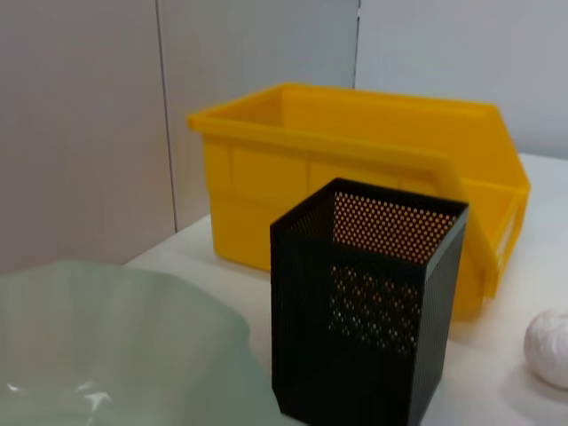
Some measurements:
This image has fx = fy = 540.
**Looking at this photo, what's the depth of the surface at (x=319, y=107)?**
46.8 centimeters.

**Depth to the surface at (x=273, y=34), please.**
55.5 centimeters.

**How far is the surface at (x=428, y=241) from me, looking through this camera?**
27.9 centimeters.

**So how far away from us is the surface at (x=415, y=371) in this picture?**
23.4 centimeters.

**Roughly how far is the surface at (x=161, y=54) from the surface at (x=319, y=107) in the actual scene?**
13.8 centimeters.

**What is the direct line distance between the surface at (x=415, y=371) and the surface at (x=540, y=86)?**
57.0 centimeters.

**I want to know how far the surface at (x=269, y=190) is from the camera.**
37.4 centimeters.

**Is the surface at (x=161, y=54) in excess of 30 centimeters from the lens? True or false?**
True.

